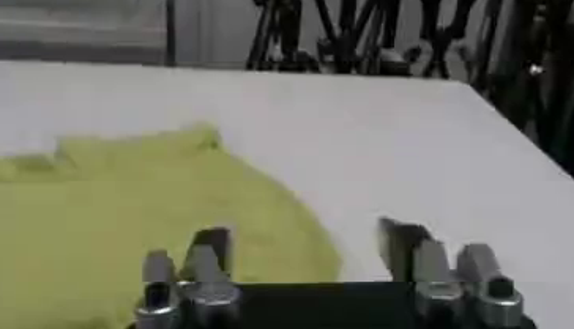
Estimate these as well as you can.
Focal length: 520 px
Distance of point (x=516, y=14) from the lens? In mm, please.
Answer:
It's about 1302 millimeters away.
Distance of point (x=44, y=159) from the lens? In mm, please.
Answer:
It's about 459 millimeters away.
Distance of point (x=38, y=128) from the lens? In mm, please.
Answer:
It's about 521 millimeters away.
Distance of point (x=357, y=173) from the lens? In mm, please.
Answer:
It's about 484 millimeters away.
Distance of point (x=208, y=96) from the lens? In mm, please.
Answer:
It's about 625 millimeters away.
